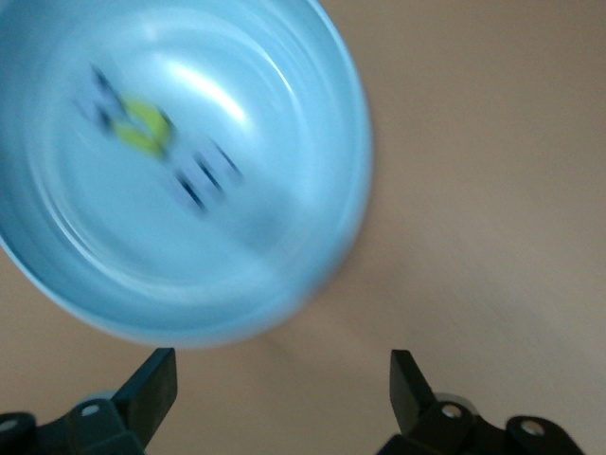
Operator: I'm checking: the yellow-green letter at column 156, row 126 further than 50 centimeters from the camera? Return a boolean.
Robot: False
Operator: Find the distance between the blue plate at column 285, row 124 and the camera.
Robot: 19.1 centimeters.
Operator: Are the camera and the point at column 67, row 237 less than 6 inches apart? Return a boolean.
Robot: False
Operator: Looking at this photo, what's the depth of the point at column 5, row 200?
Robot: 19.1 centimeters.
